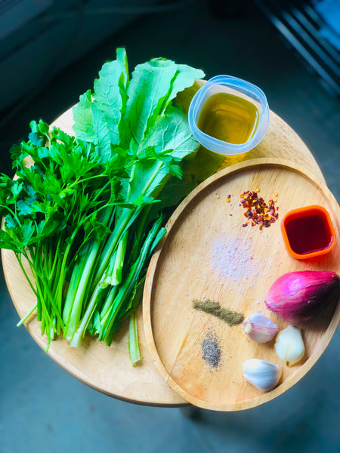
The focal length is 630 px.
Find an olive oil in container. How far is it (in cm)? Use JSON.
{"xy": [228, 115], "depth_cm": 54.4}
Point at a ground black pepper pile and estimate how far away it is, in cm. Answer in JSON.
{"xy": [211, 349], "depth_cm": 51.8}
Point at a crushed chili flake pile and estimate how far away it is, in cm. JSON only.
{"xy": [258, 210], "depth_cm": 53.6}
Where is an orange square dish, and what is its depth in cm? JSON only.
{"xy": [308, 232], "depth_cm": 52.8}
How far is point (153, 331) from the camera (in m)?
0.523
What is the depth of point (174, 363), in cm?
51.9
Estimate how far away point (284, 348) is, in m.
0.511
